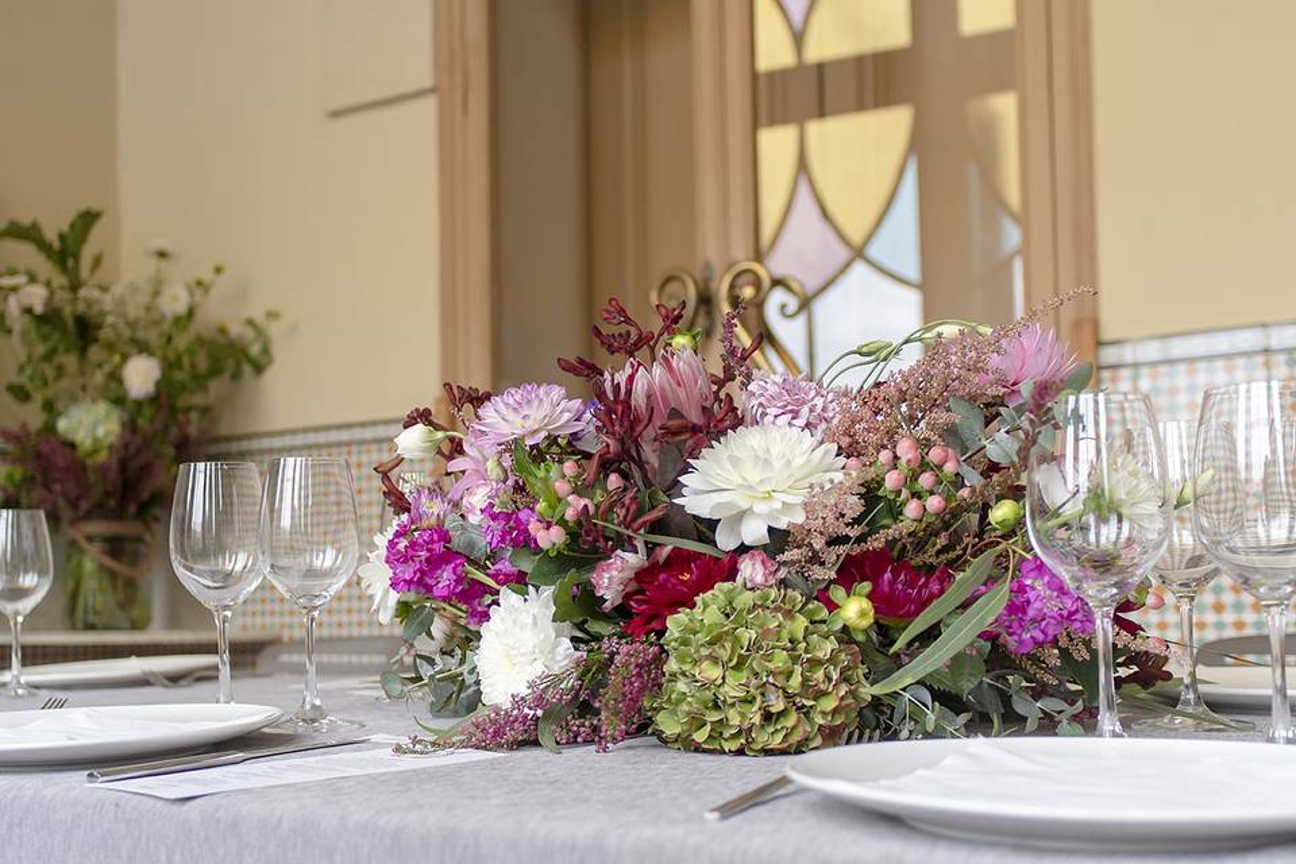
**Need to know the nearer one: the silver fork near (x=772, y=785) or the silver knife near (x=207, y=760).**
Pretty sure it's the silver fork.

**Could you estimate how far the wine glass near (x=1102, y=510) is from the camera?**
Approximately 1.22m.

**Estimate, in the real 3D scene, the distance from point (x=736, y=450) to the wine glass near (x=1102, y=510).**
0.25m

